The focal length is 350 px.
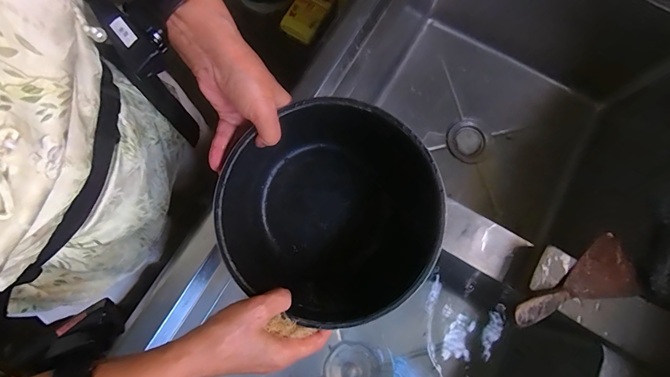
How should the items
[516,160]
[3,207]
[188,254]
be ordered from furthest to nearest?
[516,160], [188,254], [3,207]

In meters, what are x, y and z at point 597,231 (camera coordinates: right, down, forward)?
(0.461, 0.076, 0.622)

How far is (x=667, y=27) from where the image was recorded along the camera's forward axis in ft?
2.116

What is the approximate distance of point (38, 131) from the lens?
0.646ft

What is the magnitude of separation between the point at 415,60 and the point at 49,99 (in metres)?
0.836

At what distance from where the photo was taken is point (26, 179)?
200mm

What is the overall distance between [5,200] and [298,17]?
1405 millimetres

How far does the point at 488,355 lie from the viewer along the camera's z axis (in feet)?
2.125

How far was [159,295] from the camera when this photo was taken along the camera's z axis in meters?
0.519

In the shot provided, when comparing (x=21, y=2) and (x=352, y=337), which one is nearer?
(x=21, y=2)

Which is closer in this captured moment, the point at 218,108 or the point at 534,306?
the point at 218,108

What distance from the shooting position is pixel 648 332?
0.463m

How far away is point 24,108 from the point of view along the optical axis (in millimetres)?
190

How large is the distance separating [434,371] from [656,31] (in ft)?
2.488

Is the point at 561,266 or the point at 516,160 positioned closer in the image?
the point at 561,266

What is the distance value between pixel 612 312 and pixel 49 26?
641mm

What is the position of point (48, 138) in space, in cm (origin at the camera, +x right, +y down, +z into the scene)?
(-16.3, -2.8, 20.1)

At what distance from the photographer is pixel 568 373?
0.573 m

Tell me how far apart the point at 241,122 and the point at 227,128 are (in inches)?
0.59

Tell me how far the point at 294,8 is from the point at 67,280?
1.334 meters

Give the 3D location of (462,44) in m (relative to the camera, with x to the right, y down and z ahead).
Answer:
(0.328, -0.371, 0.914)

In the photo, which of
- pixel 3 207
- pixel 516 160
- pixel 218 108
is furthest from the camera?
pixel 516 160

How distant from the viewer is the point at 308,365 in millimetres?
711
